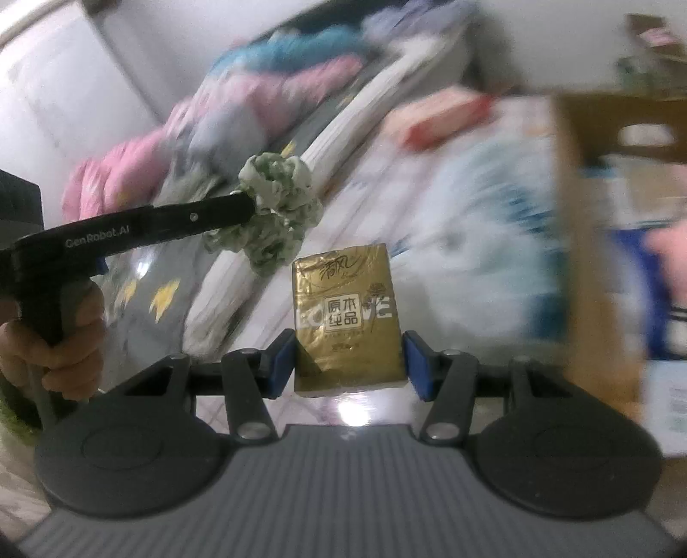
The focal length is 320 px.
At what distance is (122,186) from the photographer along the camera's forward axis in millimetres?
913

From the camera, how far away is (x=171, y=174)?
0.93 meters

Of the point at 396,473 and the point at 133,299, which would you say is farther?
the point at 133,299

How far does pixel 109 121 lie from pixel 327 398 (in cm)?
309.7

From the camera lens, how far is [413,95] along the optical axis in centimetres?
80.6

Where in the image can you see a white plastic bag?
[472,241]

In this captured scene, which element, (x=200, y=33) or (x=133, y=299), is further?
(x=200, y=33)

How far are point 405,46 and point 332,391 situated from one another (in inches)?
56.61

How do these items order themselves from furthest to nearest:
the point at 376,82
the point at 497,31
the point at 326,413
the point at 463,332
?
the point at 497,31, the point at 376,82, the point at 326,413, the point at 463,332

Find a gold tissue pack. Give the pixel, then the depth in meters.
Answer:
[348, 326], 0.127 meters

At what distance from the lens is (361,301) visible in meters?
0.13

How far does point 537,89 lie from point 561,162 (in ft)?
6.00

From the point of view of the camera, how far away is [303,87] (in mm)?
917

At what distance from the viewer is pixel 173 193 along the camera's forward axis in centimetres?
71.7

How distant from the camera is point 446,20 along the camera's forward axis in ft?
3.67

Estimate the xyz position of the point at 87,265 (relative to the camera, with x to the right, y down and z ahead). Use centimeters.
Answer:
(-11.7, 0.1, 10.8)

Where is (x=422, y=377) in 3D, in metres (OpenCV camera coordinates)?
(0.023, 0.036, 0.096)

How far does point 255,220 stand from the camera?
0.18 meters

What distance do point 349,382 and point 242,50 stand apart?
1.48m
